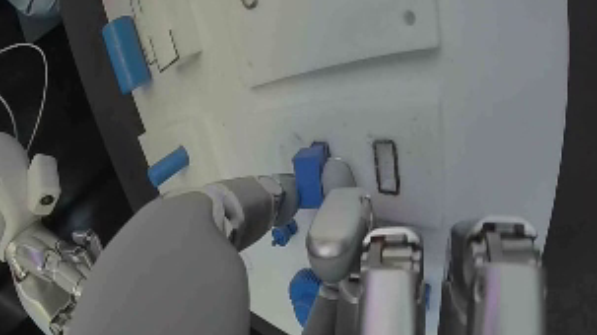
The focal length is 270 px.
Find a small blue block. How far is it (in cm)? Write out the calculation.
Pixel: (123, 46)
Edge pixels: (115, 20), (137, 88)
Size in the image = √((137 − 115)² + (88 − 20)²) = 71 px
Actual size ≈ 6.0 cm
Depth = focal length × actual size ÷ size in the image = 270 × 6.0 ÷ 71 = 22.8 cm
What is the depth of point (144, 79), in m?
0.234
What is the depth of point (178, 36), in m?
0.167
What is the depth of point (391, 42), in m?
0.097
